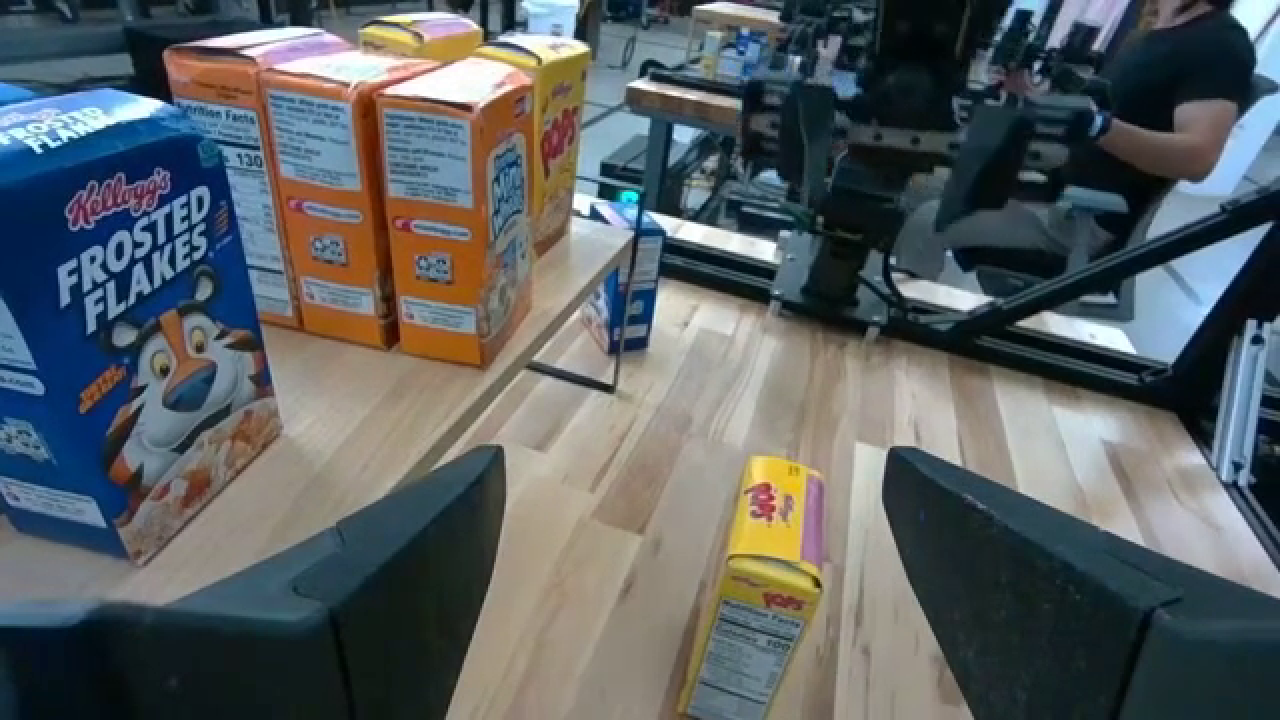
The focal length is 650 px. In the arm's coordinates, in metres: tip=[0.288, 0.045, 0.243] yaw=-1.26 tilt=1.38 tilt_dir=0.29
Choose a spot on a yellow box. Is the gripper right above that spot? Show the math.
Yellow box: at (771, 589)
Spot straight below the gripper: below the image
Gap right in the image ≈ 0.059 m
Gap up in the image ≈ 0.098 m
Image right, in the arm's axes = (cos(yaw), sin(yaw)) = (cos(-1.26), sin(-1.26)) = (0.306, -0.952)
Image up, in the arm's axes = (-sin(yaw), cos(yaw)) = (0.952, 0.306)
Move = gap right · image right + gap up · image up = 0.059 · (0.306, -0.952) + 0.098 · (0.952, 0.306) = (0.111, -0.026) m
Goal = tip + move = (0.288, 0.045) + (0.111, -0.026) = (0.399, 0.019) m
Length of the move = √(0.111² + (-0.026)²) = 0.114 m
Lined up (within 0.02 m)? 0.114 ≥ 0.02, so no
